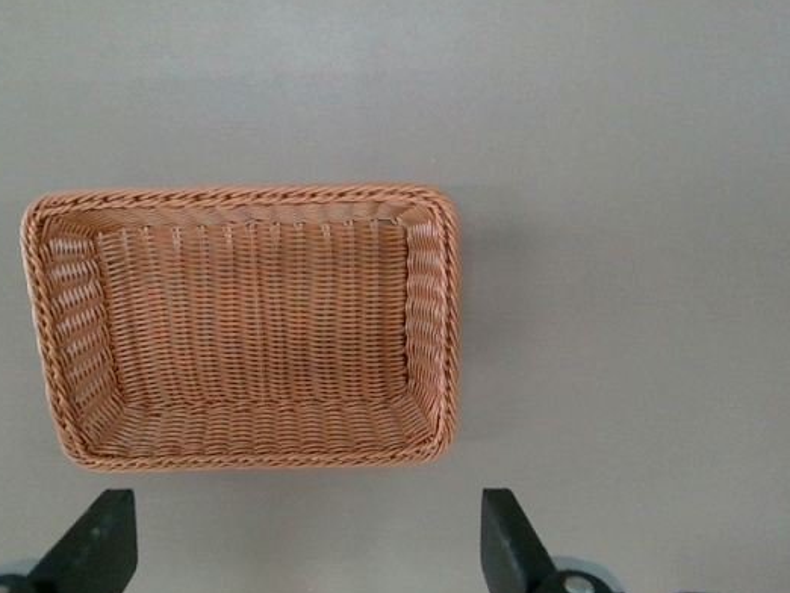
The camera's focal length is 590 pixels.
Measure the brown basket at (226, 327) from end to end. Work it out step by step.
Physical span ≈ 33.9 cm
Opposite edges: (38, 331), (456, 324)
Span in the image = √((456 − 38)² + (331 − 324)²) = 418 px
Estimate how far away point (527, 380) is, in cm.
55.8
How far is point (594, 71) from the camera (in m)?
0.488
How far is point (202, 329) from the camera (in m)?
0.536
